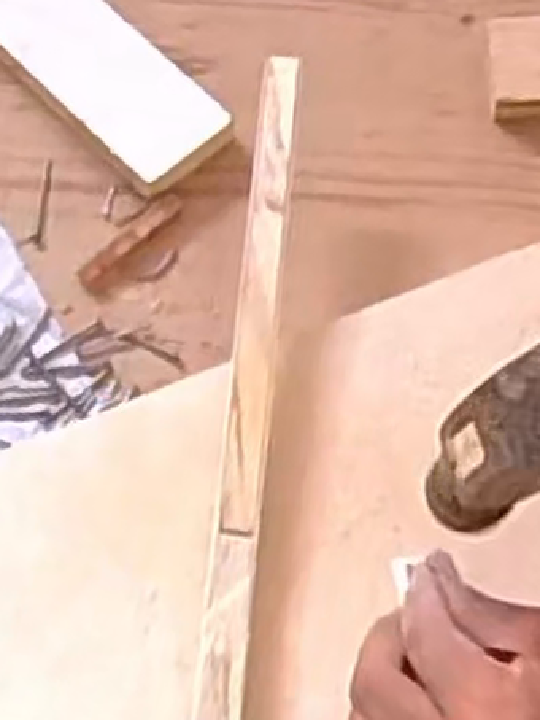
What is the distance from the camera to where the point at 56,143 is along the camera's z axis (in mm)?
648

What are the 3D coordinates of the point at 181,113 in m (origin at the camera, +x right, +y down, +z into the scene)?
(-0.044, -0.124, 0.635)

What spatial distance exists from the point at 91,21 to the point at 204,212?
0.125m

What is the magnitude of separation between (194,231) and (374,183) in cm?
9.4

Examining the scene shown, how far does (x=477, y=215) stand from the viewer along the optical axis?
0.634m

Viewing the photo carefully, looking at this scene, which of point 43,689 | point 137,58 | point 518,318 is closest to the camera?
point 43,689

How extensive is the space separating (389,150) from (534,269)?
104 millimetres

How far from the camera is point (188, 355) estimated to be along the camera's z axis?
23.79 inches

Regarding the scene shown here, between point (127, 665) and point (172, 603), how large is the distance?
0.029 metres

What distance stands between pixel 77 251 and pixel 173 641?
7.99 inches

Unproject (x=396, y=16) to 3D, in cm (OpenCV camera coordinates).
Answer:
(6.9, -18.7, 68.6)

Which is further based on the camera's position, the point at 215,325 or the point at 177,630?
the point at 215,325

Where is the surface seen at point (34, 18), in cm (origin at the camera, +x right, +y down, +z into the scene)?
(-12.6, -18.2, 66.0)

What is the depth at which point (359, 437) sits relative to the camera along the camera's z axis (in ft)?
1.851

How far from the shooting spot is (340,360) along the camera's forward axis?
580mm

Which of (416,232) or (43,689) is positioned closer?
(43,689)

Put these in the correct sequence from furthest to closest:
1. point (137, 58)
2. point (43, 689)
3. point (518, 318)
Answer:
point (137, 58) → point (518, 318) → point (43, 689)

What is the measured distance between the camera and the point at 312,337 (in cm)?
58.3

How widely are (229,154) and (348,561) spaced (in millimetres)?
224

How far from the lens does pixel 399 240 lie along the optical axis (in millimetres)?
622

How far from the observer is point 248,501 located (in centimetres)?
52.4

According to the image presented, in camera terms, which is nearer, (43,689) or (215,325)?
(43,689)

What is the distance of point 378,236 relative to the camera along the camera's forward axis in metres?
0.625
